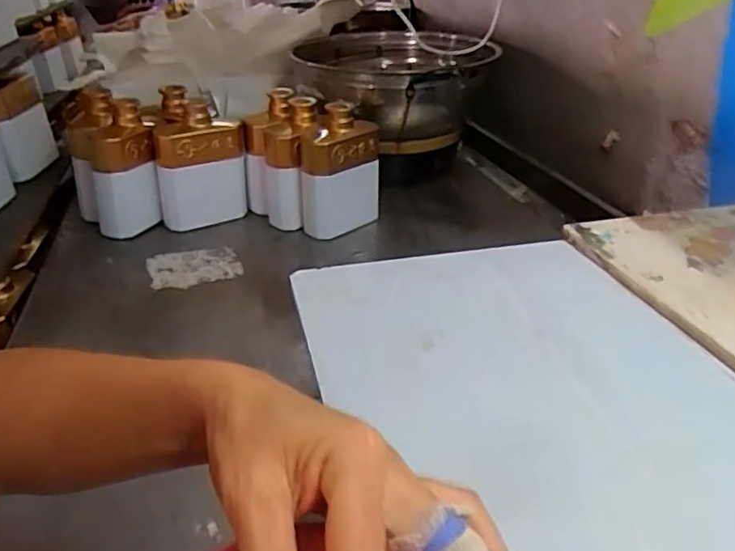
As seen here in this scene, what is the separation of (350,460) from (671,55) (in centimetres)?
58.2

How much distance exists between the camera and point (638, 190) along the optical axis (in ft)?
2.507

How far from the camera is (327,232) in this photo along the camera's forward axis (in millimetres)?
802

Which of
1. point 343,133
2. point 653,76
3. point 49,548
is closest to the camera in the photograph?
point 49,548

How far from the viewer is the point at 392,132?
34.08 inches

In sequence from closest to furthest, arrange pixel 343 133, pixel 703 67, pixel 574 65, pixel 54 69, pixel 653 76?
pixel 703 67
pixel 653 76
pixel 343 133
pixel 574 65
pixel 54 69

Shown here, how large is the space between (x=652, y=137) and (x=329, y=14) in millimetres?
557

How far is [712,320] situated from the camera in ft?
1.302

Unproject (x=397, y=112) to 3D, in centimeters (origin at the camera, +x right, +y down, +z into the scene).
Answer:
(4.2, -22.8, 81.8)

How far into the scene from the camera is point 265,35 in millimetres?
967

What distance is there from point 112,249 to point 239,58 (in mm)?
431

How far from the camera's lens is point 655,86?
0.645m

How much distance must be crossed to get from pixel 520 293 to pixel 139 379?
290 millimetres

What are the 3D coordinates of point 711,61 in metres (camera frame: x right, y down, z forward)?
(0.329, -0.205, 0.562)

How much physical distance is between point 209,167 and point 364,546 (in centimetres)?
66.5

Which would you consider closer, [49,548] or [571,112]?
[49,548]

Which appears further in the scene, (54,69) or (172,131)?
(54,69)

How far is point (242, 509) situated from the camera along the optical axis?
0.736 feet

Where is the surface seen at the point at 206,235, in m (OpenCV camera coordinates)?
(-0.223, -0.057, 0.823)

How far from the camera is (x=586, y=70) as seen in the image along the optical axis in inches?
31.36

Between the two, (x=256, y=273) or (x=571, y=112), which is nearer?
(x=256, y=273)

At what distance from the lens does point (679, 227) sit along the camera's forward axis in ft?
1.683

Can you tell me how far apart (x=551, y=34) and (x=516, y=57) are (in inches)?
3.17
